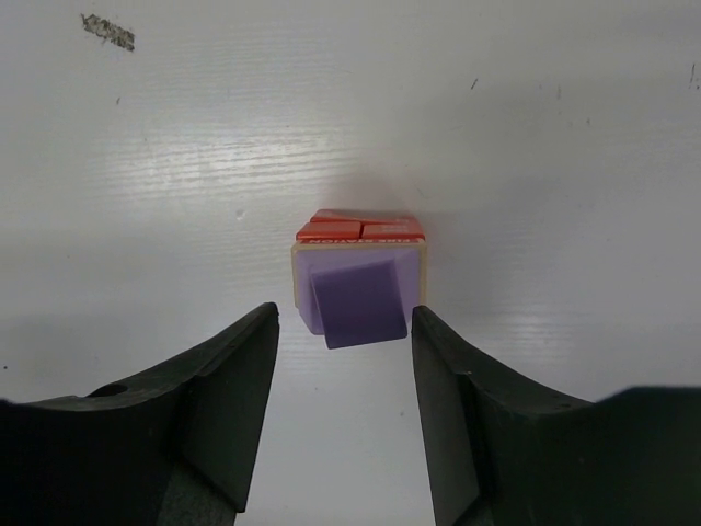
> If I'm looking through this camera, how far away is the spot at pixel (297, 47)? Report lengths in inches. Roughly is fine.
9 in.
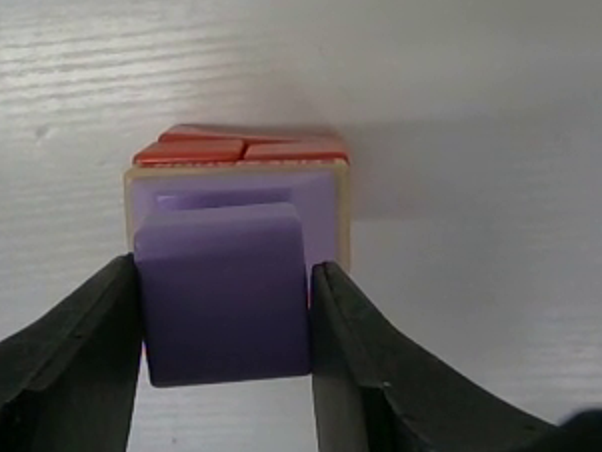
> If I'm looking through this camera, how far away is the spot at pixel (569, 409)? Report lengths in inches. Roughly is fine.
12 in.
